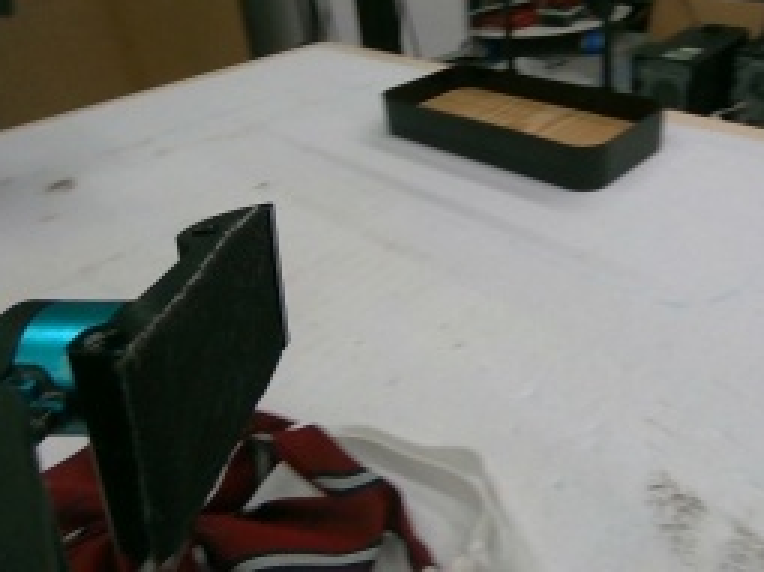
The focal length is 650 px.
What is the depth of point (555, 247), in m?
0.342
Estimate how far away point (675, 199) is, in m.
0.378
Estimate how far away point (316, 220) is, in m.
0.391
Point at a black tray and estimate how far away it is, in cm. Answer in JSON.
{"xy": [582, 166], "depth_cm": 38.7}
